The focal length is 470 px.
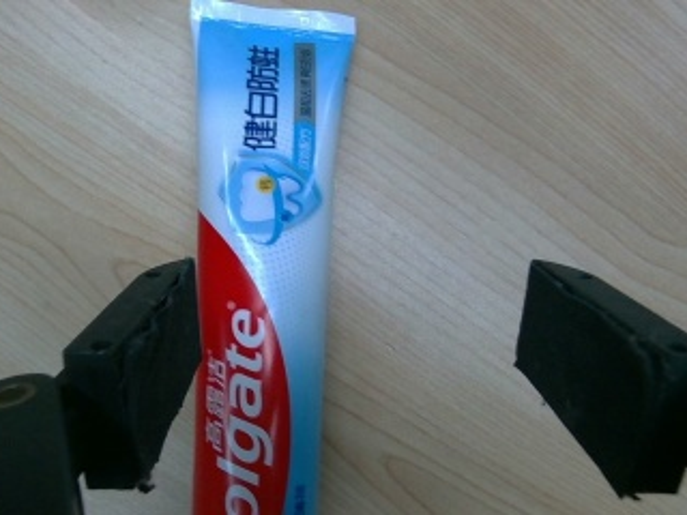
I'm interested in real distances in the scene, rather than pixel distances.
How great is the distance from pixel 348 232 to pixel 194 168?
6.0 cm

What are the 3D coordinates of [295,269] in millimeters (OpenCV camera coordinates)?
(-15, 4, 142)

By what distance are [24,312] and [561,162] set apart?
0.20m

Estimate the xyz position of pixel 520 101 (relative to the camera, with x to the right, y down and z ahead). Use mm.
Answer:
(68, -60, 182)

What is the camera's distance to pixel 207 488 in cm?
13.6

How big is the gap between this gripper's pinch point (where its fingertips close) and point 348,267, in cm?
5.7

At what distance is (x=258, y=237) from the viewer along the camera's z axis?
0.458 feet

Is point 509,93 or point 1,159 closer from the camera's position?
point 1,159

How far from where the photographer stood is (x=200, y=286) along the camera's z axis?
0.459 feet

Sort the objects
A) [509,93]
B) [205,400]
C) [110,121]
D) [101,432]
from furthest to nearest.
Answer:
[509,93]
[110,121]
[205,400]
[101,432]

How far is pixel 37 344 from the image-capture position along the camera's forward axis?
153mm

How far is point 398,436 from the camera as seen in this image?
0.17 meters

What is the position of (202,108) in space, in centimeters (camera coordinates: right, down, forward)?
(-4.5, -4.8, 14.7)

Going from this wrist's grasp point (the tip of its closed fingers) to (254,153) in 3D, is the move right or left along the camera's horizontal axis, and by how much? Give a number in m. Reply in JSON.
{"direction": "left", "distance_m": 0.031}

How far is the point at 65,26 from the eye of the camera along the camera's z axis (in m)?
0.16

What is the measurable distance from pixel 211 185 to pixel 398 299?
0.254ft

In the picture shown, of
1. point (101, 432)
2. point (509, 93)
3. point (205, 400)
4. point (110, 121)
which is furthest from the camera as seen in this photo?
point (509, 93)

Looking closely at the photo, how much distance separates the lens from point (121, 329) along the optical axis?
6.9 centimetres

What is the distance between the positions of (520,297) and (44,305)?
0.17 m

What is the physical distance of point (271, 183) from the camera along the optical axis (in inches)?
5.65

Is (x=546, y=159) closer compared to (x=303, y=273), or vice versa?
(x=303, y=273)

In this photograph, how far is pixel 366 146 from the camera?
0.17m

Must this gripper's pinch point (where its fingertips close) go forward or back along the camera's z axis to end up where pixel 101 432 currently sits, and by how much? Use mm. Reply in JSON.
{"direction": "back", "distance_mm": 47}

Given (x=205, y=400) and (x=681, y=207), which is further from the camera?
(x=681, y=207)

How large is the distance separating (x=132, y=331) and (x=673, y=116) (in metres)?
0.21

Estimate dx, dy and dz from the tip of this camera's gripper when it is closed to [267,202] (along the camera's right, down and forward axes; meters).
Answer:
(-0.026, -0.023, 0.029)

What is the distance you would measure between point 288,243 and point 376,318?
1.90 inches
